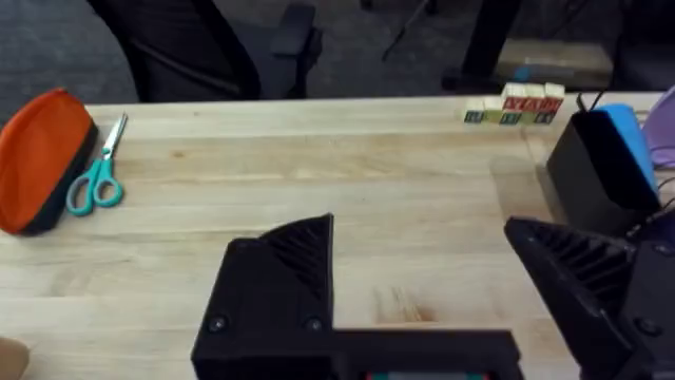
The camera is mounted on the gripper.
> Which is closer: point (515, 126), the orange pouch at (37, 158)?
orange pouch at (37, 158)
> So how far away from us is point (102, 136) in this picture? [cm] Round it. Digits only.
66
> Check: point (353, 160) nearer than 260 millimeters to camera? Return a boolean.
False
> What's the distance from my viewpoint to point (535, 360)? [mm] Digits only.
455
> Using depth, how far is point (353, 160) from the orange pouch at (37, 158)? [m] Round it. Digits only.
0.47
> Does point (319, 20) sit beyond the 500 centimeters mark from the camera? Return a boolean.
False
